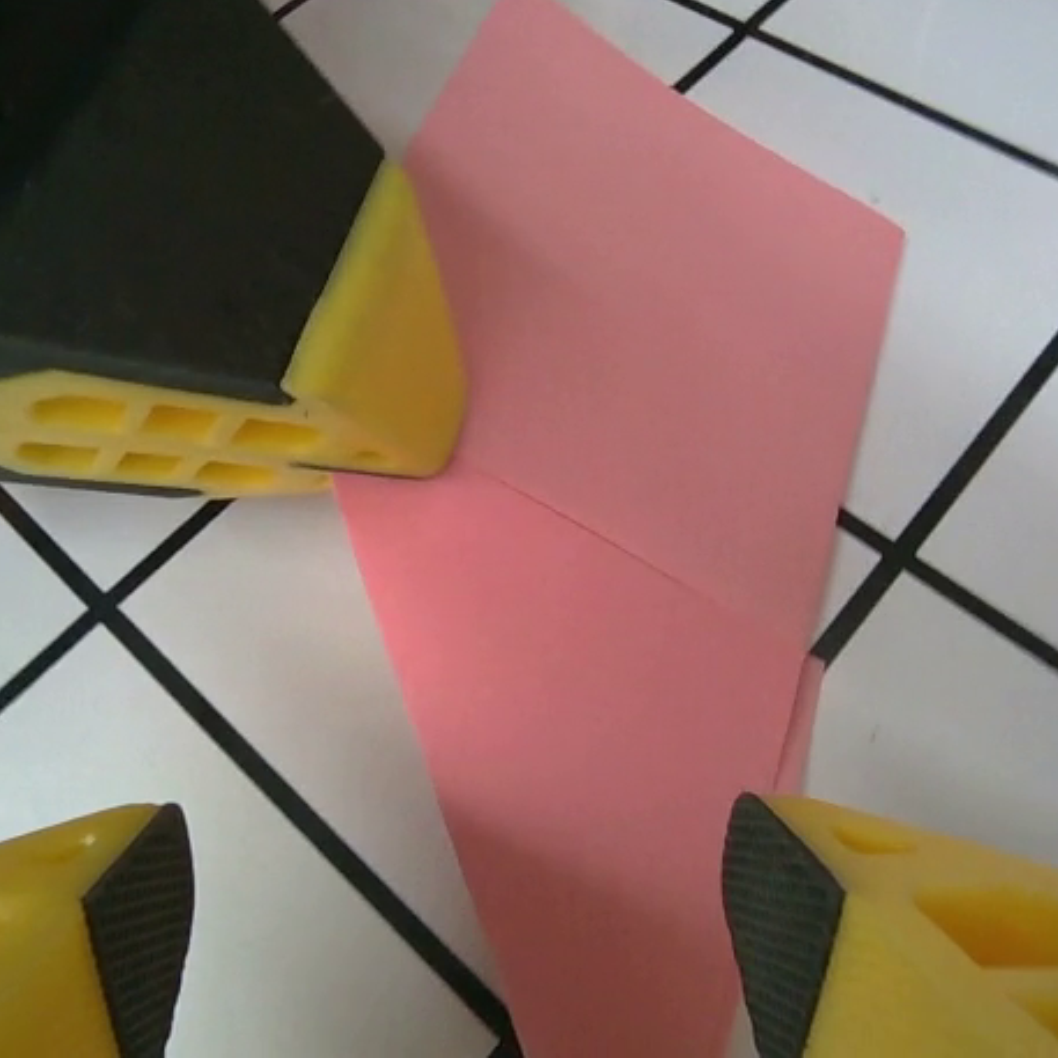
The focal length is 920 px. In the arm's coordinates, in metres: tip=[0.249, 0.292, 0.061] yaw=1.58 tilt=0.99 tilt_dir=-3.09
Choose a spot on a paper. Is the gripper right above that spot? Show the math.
Paper: at (596, 593)
Going straight down, the gripper lands at: (483, 910)
Error right in the image ≈ 0.021 m
Error up in the image ≈ 0.050 m
Image right, in the arm's axes = (cos(yaw), sin(yaw)) = (cos(1.58), sin(1.58)) = (-0.009, 1.000)
Image up, in the arm's axes = (-sin(yaw), cos(yaw)) = (-1.000, -0.009)
Move = error right × image right + error up × image up = 0.021 × (-0.009, 1.000) + 0.050 × (-1.000, -0.009) = (-0.050, 0.021) m
Goal = tip + move = (0.249, 0.292) + (-0.050, 0.021) = (0.199, 0.313) m
Length of the move = √((-0.050)² + 0.021²) = 0.054 m
Lined up (within 0.02 m)? 0.054 ≥ 0.02, so no
